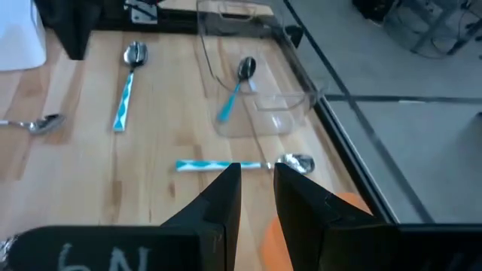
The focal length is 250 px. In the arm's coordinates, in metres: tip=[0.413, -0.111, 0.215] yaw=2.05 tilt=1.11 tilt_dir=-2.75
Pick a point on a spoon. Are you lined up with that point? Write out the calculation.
Spoon: at (136, 51)
Going straight down, the gripper lands: below the image
Gap right in the image ≈ -0.173 m
Gap up in the image ≈ 0.348 m
Image right, in the arm's axes = (cos(yaw), sin(yaw)) = (cos(2.05), sin(2.05)) = (-0.461, 0.887)
Image up, in the arm's axes = (-sin(yaw), cos(yaw)) = (-0.887, -0.461)
Move = gap right × image right + gap up × image up = -0.173 × (-0.461, 0.887) + 0.348 × (-0.887, -0.461) = (-0.229, -0.314) m
Target = tip + move = (0.413, -0.111) + (-0.229, -0.314) = (0.184, -0.425) m
Distance to move = √((-0.229)² + (-0.314)²) = 0.389 m
Lined up (within 0.02 m)? 0.389 ≥ 0.02, so no
